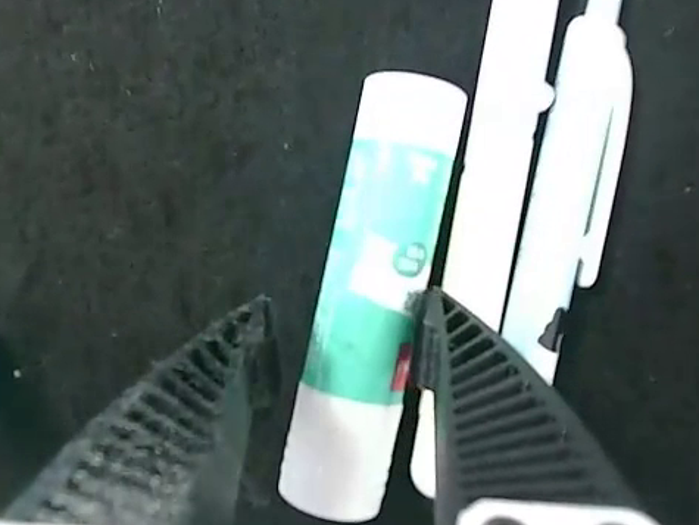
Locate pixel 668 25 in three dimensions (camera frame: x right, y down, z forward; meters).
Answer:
(0.062, -0.046, 0.129)

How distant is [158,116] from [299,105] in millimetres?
32

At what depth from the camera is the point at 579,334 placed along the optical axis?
5.30 inches

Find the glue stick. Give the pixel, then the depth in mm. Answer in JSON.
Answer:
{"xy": [389, 184], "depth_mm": 127}

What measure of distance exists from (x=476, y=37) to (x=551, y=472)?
0.087 metres

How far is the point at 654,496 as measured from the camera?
0.132 metres

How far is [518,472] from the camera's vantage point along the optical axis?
90mm

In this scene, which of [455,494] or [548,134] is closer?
[455,494]

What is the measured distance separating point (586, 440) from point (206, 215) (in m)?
0.089

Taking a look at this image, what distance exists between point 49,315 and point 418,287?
0.087m

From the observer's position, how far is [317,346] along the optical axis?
0.132m

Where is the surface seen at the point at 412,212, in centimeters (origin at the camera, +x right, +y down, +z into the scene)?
(1.2, -1.0, 12.8)

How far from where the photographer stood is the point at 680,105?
0.129 meters

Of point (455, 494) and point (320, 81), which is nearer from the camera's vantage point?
point (455, 494)

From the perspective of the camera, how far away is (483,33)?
137mm

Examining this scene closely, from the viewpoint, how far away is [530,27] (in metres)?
0.134

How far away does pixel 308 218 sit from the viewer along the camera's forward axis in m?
0.141

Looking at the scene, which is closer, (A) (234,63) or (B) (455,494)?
(B) (455,494)
